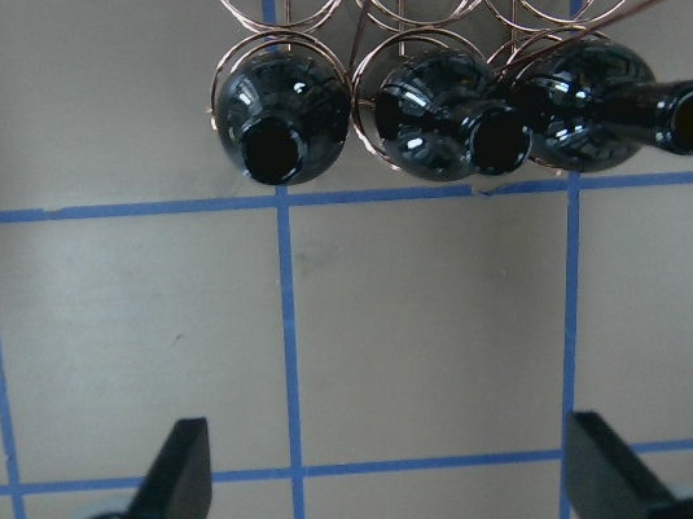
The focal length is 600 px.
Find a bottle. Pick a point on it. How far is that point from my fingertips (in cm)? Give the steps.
Where the fingertips would meet: pixel (383, 429), depth ~ 16.0 cm
Bottle: pixel (592, 101), depth ~ 29.7 cm
Ahead = object depth - fingertip depth = 29.7 - 16.0 = 13.7 cm
Right of the fingertips ~ 11.3 cm
Down from the fingertips ~ -11.1 cm
Straight-line distance = sqrt(ahead**2 + right**2 + down**2) = sqrt(13.7**2 + 11.3**2 + (-11.1)**2) = 20.9 cm
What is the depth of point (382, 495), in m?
0.53
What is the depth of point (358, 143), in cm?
47.3
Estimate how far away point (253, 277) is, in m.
0.49
